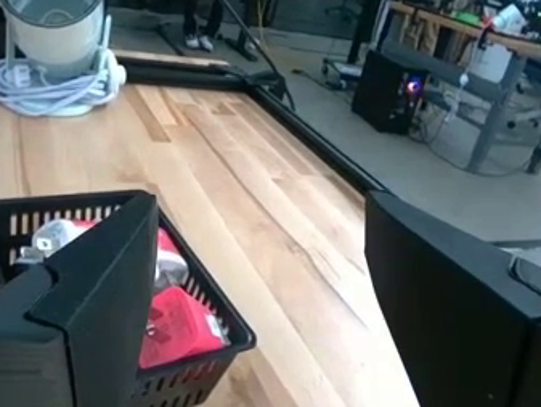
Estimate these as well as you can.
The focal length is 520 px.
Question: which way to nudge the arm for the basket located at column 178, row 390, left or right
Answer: Left.

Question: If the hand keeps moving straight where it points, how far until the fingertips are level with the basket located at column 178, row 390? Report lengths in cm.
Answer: 10 cm.

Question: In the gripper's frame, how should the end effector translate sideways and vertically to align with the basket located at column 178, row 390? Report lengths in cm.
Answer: Left 3 cm / down 15 cm.

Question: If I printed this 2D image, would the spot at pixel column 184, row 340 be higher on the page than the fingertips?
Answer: No.

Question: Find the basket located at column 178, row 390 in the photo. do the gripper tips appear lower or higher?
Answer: Higher.

